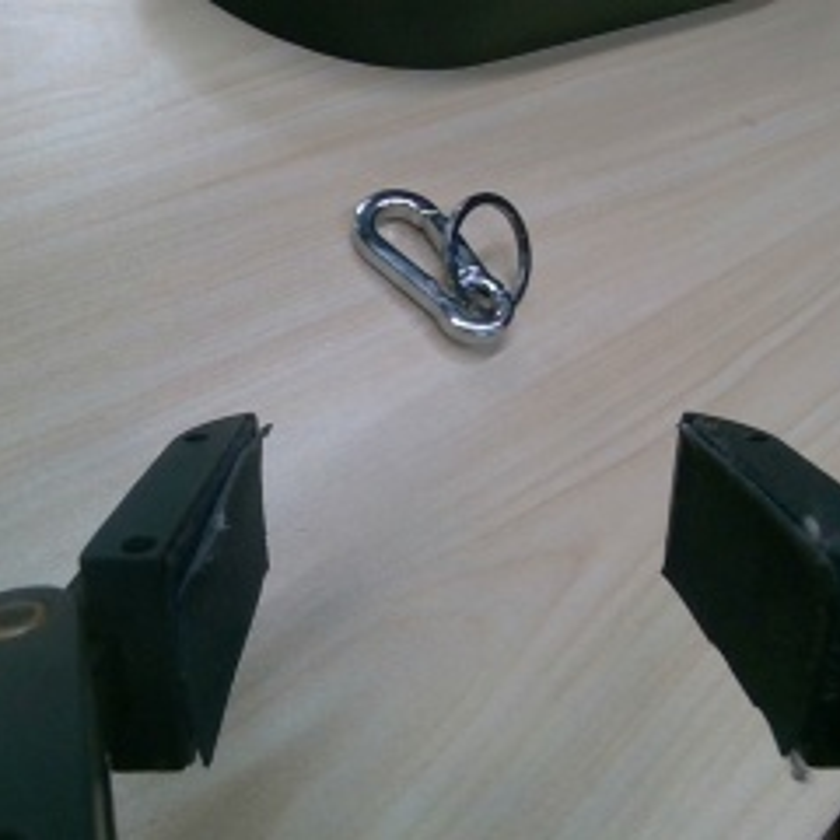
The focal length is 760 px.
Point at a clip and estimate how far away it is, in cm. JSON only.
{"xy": [470, 302], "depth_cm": 18.3}
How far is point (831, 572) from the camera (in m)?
0.070
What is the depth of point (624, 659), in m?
0.155
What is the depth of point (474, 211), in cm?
20.5
